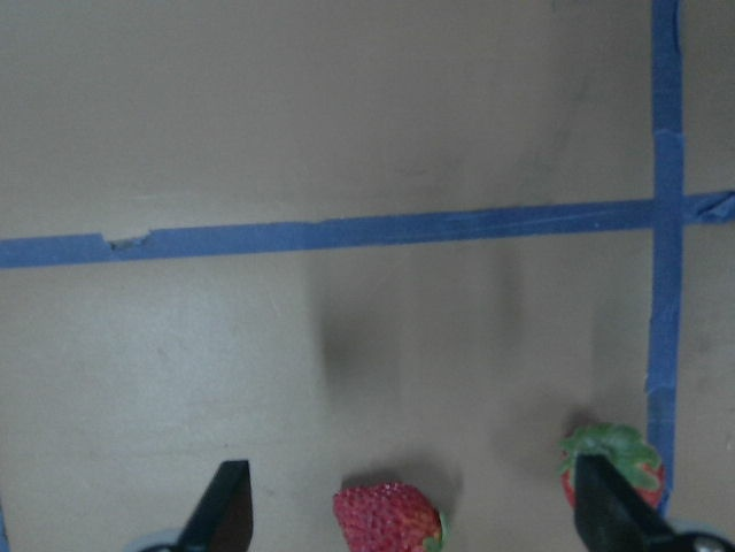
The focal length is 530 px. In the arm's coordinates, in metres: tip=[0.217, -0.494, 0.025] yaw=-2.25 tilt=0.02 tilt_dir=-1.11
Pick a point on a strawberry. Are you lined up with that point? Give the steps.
Strawberry: pixel (388, 516)
Where the gripper would land: (403, 432)
Offset right in the picture ≈ -0.006 m
Offset up in the picture ≈ -0.021 m
Picture right, in the arm's axes = (cos(yaw), sin(yaw)) = (cos(-2.25), sin(-2.25)) = (-0.628, -0.778)
Picture up, in the arm's axes = (-sin(yaw), cos(yaw)) = (0.778, -0.628)
Move = offset right × picture right + offset up × picture up = -0.006 × (-0.628, -0.778) + (-0.021) × (0.778, -0.628) = (-0.013, 0.018) m
Goal = tip + move = (0.217, -0.494) + (-0.013, 0.018) = (0.204, -0.476) m
Distance to move = √((-0.013)² + 0.018²) = 0.022 m
Lined up (within 0.02 m)? 0.022 ≥ 0.02, so no
